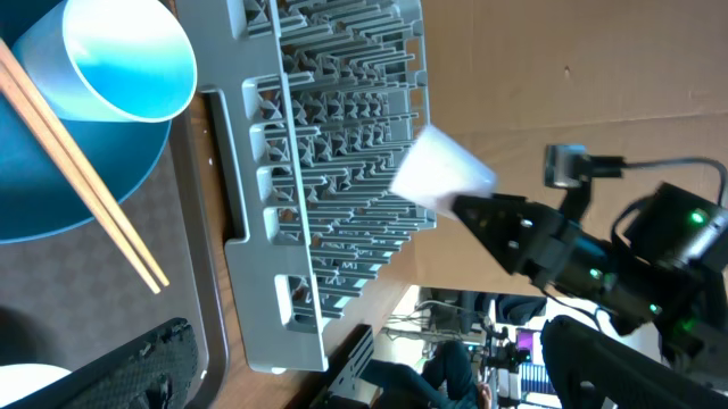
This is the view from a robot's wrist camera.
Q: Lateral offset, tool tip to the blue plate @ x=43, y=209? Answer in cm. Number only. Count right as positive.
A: -19.0
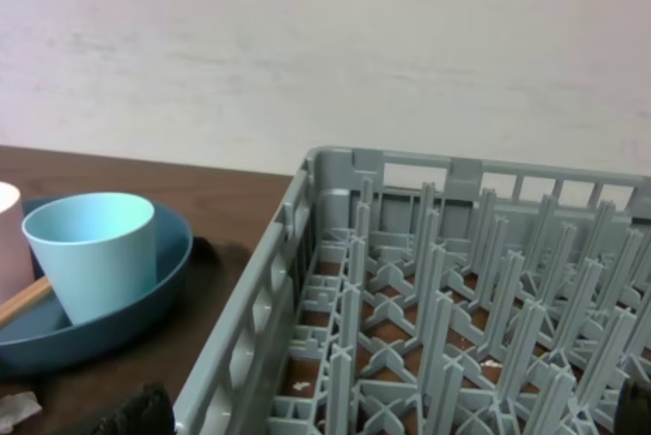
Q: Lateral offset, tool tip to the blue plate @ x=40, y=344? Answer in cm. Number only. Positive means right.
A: -20.0
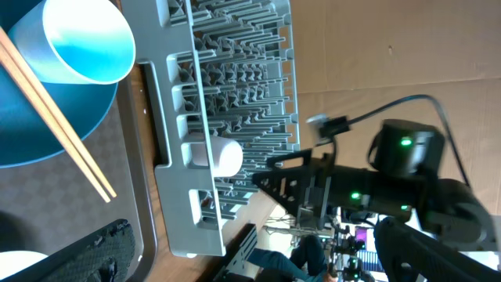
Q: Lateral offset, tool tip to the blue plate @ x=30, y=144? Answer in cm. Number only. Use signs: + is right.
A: -19.0
